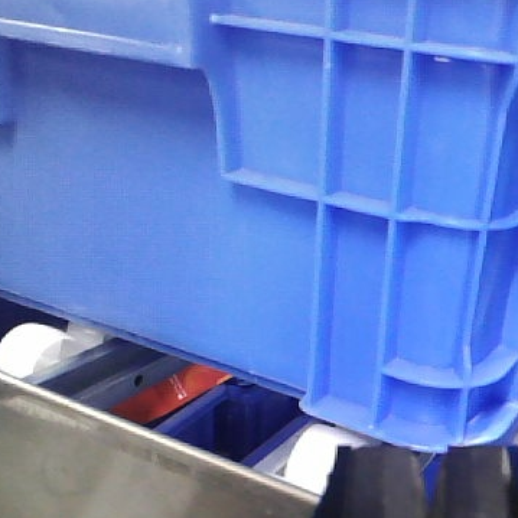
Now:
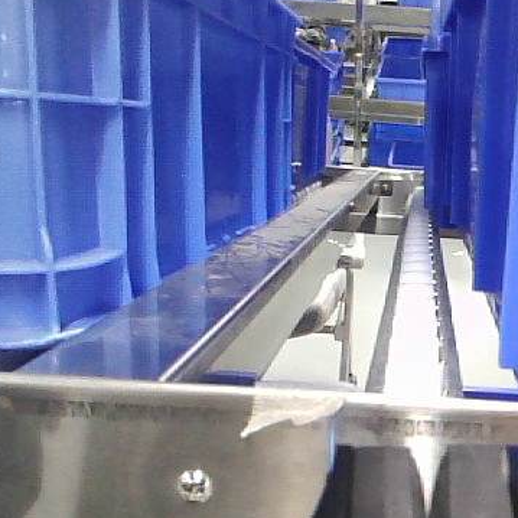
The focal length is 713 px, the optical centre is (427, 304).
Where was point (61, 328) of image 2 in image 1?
[464, 435]
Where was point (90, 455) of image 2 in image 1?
out of view
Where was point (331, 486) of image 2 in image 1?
on the gripper
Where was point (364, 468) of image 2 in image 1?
on the gripper
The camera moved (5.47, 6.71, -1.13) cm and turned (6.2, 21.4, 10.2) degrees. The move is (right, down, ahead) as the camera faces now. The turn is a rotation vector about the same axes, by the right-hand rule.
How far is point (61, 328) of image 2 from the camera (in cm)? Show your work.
Match in image 1: (464, 435)
Lens distortion: small
Without the rotation = (464, 435) rotated by (-6.2, -21.4, -10.2) degrees = (220, 541)
Shift in y = 541 - 328 = 213 px
Pixels from centre = 541 - 304 = 237 px
Depth = (focal length * move down - pixels from centre * move ahead) / shift = (713 * 6.71 - 237 * (-1.13)) / 213 = (4784.23 - (-267.81)) / 213 = 5052.04 / 213 = 23.7 cm
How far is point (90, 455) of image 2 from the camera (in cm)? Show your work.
Match in image 1: out of view, so can't triangulate
Depth by eye: about 19.6 cm
